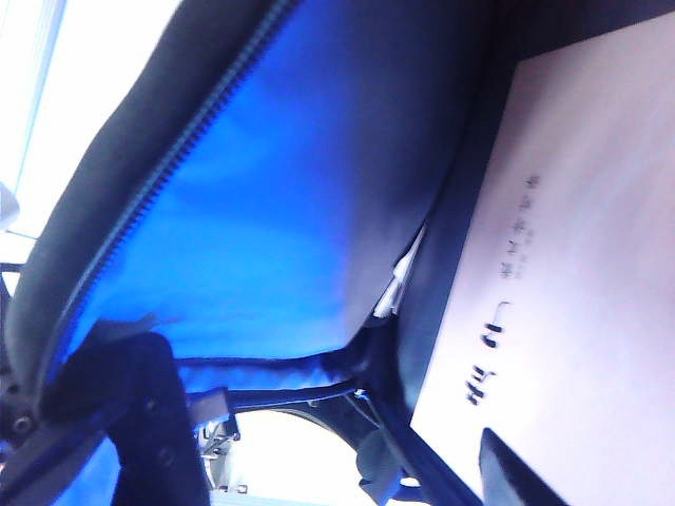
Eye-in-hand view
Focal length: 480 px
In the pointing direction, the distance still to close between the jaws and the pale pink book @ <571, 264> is 10.1 cm.
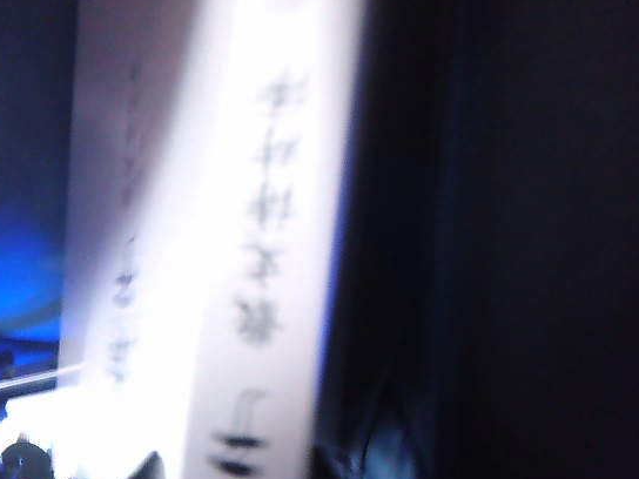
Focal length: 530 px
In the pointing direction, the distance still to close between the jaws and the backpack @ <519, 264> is 3.3 cm.
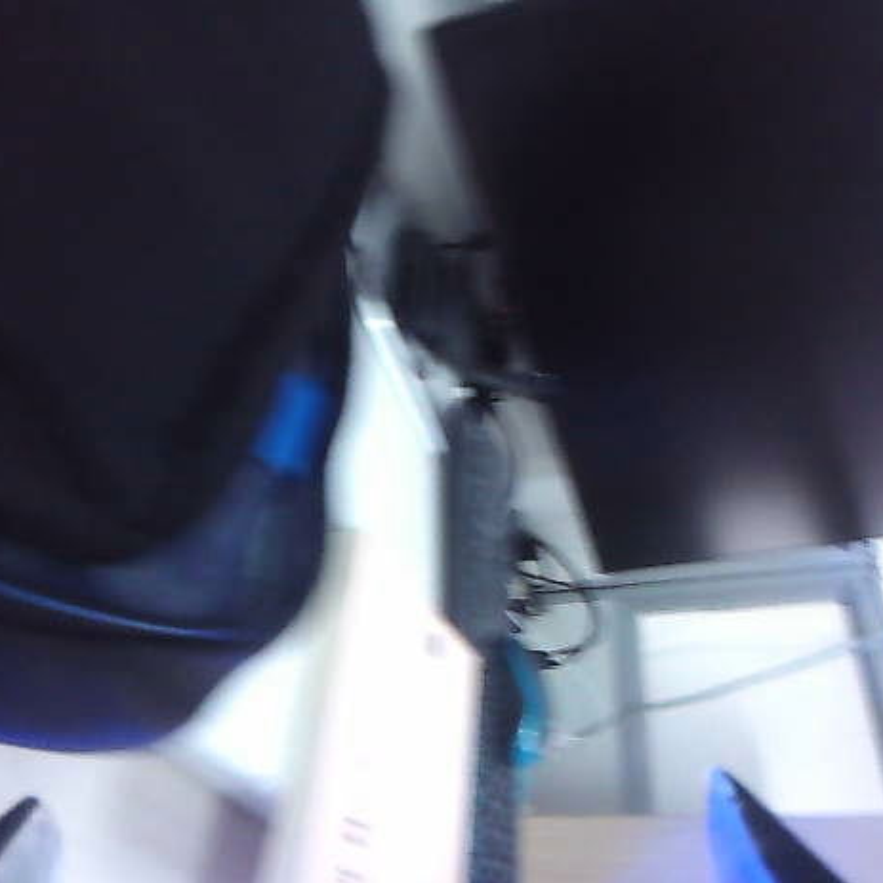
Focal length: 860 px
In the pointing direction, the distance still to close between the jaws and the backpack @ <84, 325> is 12.8 cm.
